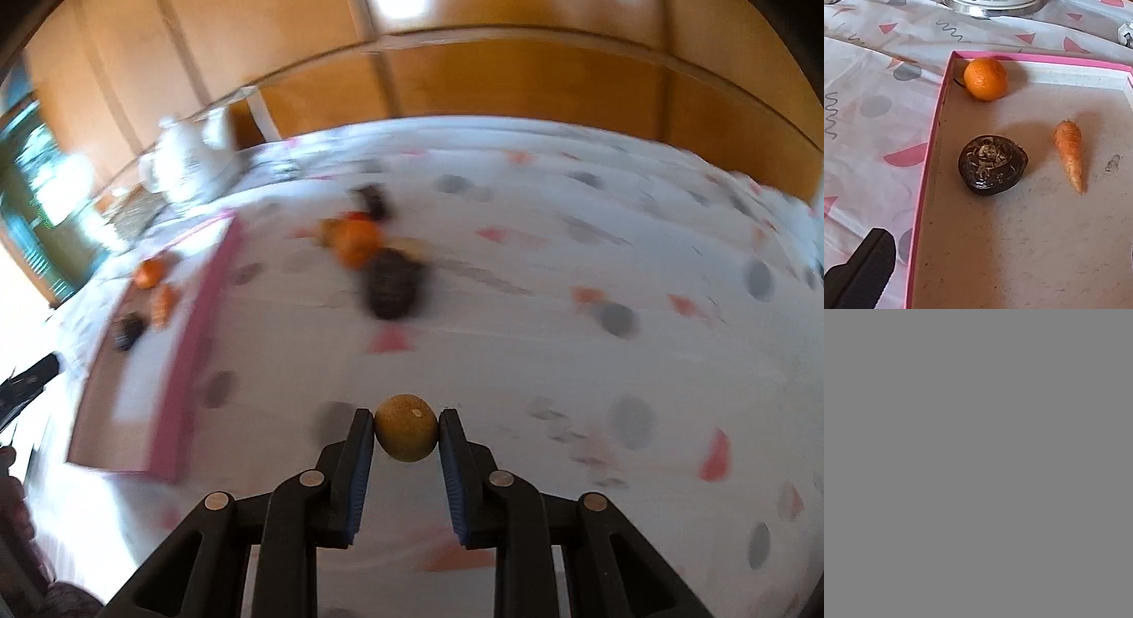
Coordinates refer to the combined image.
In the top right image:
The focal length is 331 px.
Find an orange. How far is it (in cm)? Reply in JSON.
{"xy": [985, 79], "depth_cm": 28.0}
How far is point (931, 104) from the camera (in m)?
0.294
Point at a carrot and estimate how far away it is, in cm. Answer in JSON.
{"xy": [1071, 154], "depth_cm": 24.7}
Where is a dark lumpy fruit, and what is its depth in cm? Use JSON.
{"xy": [992, 164], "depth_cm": 21.9}
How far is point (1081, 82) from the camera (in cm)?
33.1
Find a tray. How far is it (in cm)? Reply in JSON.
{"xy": [931, 196], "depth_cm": 21.3}
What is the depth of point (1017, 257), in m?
0.198
